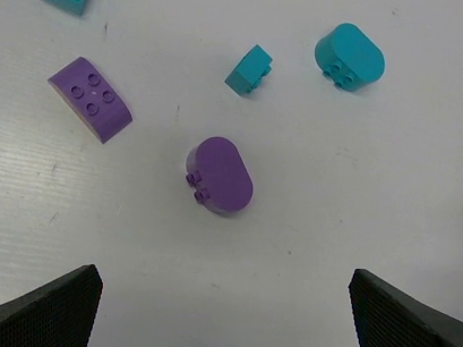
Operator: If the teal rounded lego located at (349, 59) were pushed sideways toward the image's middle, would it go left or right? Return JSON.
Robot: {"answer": "left"}
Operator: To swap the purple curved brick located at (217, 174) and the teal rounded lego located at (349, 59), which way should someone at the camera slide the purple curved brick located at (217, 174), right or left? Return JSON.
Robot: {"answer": "right"}
